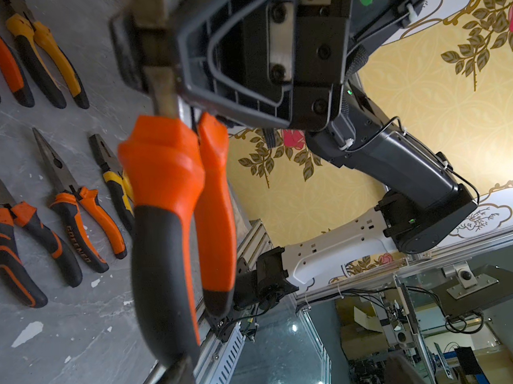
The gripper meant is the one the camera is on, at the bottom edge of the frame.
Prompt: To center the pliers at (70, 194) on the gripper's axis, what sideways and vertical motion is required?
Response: Left: 9.9 inches and down: 1.2 inches

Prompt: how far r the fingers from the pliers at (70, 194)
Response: About 13.4 inches

